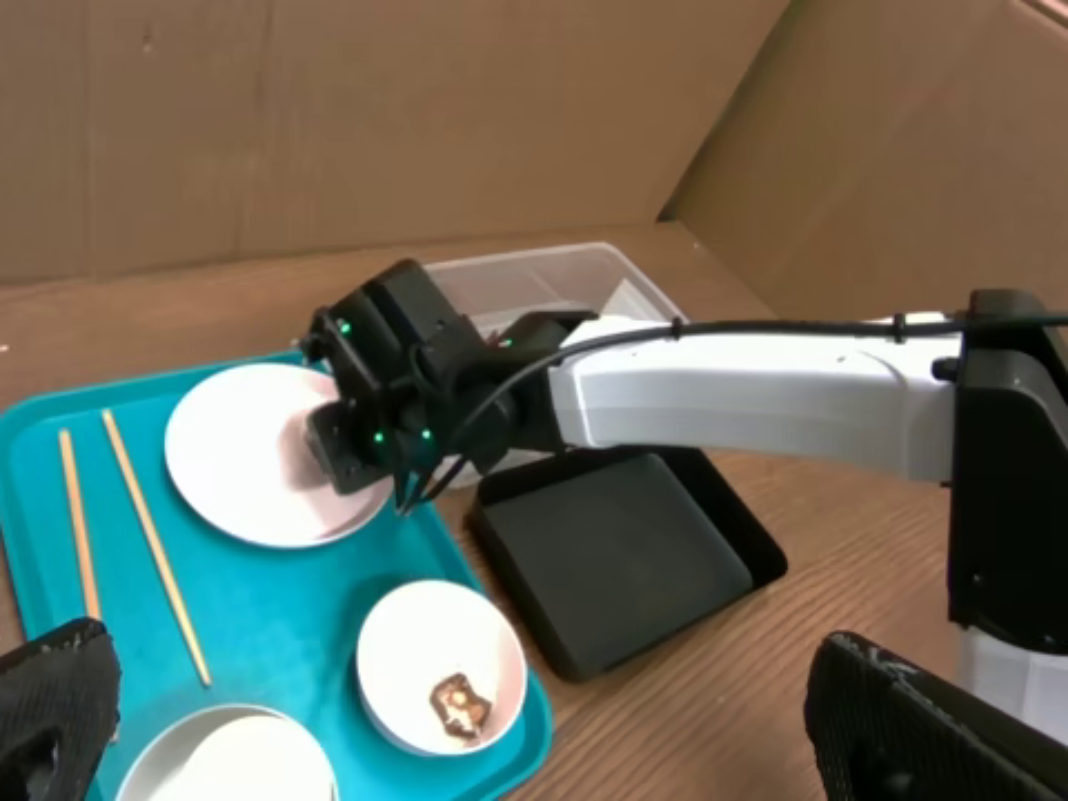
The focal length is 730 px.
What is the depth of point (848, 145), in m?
0.916
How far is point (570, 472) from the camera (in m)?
0.703
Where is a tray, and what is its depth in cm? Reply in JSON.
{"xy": [281, 601], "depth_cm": 53.0}
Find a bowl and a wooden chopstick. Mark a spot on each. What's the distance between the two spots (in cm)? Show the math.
Bowl: at (434, 635), depth ~ 52.8 cm
Wooden chopstick: at (110, 421), depth ~ 58.0 cm
Gap across the image ~ 30.6 cm
Depth gap = 58.0 - 52.8 = 5.2 cm
Distance = sqrt(gap across the image**2 + depth gap**2) = sqrt(30.6**2 + 5.2**2) = 31.0 cm
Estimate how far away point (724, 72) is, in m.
0.930
